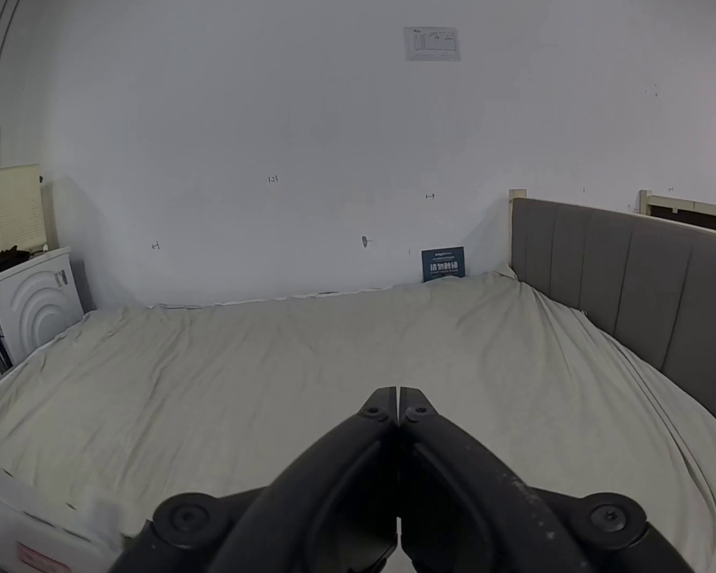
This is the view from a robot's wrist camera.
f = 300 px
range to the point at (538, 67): 90.9 cm
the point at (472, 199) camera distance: 112.0 cm
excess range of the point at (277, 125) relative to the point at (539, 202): 22.7 cm
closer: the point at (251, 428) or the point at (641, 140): the point at (251, 428)
